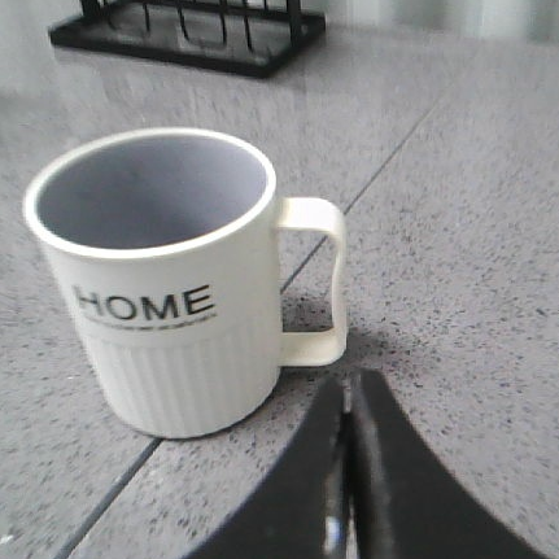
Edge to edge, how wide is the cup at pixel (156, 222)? From the image, the width of the cup at pixel (156, 222) is estimated at 0.098m.
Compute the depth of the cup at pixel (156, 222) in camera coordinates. The cup at pixel (156, 222) has a depth from the camera of 0.261m.
